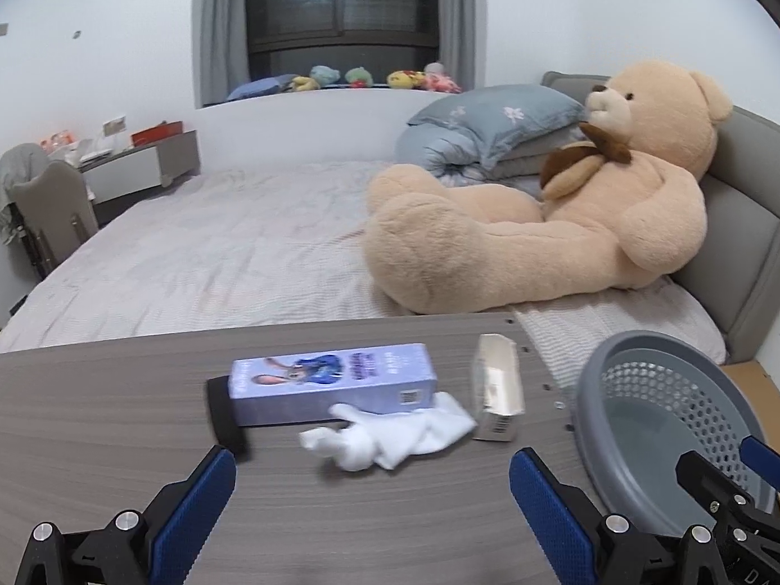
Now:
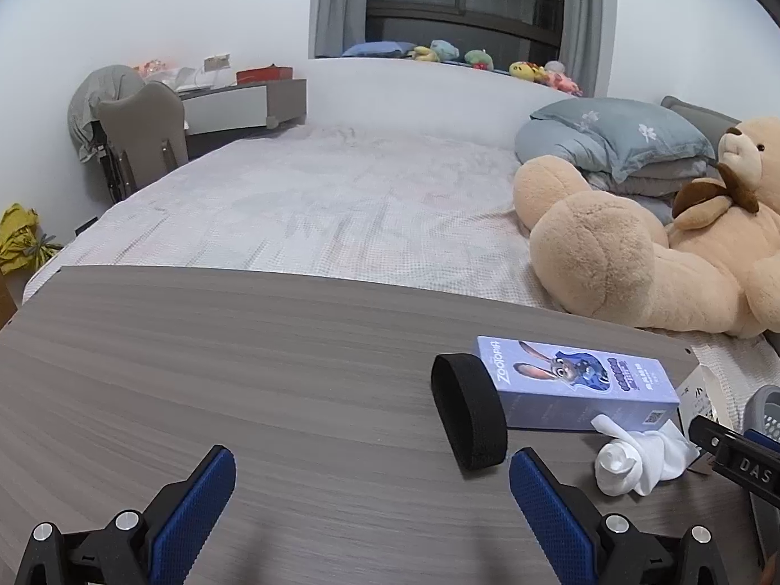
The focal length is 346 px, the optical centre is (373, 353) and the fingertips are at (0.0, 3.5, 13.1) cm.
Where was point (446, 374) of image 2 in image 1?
[213, 392]
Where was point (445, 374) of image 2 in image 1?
[214, 393]
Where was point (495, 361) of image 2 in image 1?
[239, 377]
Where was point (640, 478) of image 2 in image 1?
[374, 454]
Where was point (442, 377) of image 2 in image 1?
[209, 395]
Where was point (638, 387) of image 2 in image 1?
[378, 374]
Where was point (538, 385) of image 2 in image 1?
[269, 389]
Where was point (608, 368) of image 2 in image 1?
[346, 363]
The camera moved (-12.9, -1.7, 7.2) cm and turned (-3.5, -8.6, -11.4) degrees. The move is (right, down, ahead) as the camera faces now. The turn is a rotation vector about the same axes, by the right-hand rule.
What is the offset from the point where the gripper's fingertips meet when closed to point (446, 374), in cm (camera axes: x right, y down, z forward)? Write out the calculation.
Match in image 1: (213, 392)
Lens distortion: too large to triangulate
Estimated depth ≈ 19.2 cm
Right of the camera = (x − centre x) × depth / focal length = (446 − 373) × 19.2 / 346 = 4.1 cm
Down from the camera = (y − centre y) × depth / focal length = (374 − 353) × 19.2 / 346 = 1.2 cm
Offset = (right, down, depth) − fingertips = (4.1, 1.2, 19.2) − (0.0, 3.5, 13.1) = (4.1, -2.3, 6.1) cm
If I closed now, would that point be between the fingertips? no
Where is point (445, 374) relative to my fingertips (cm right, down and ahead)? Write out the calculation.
Match in image 1: (214, 393)
Lens distortion: too large to triangulate
Estimated depth ≈ 19.3 cm
Right of the camera = (x − centre x) × depth / focal length = (445 − 373) × 19.3 / 346 = 4.0 cm
Down from the camera = (y − centre y) × depth / focal length = (374 − 353) × 19.3 / 346 = 1.2 cm
Offset = (right, down, depth) − fingertips = (4.0, 1.2, 19.3) − (0.0, 3.5, 13.1) = (4.0, -2.3, 6.2) cm
If I closed now, would that point be between the fingertips? no
